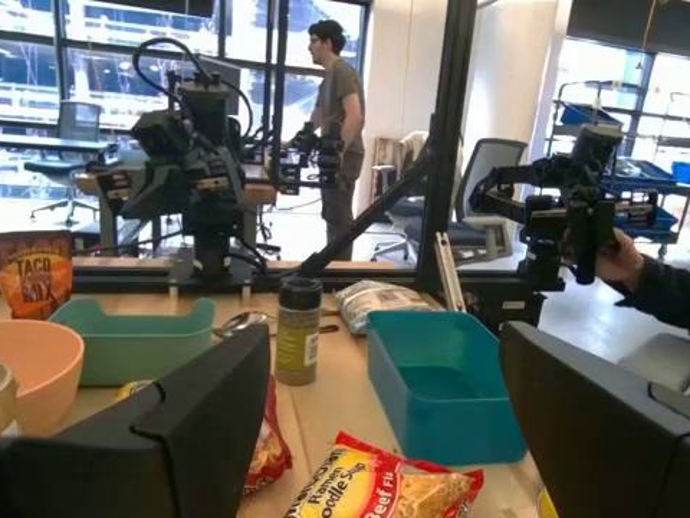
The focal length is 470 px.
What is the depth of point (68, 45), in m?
3.594
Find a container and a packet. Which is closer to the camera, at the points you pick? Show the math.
Container: pixel (431, 350), depth ≈ 54.2 cm
Packet: pixel (368, 484), depth ≈ 29.8 cm
Depths: 29.8 < 54.2
Answer: packet
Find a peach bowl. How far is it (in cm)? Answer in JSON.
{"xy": [36, 346], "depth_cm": 40.0}
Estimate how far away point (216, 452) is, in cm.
7.4
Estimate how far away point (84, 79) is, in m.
3.669
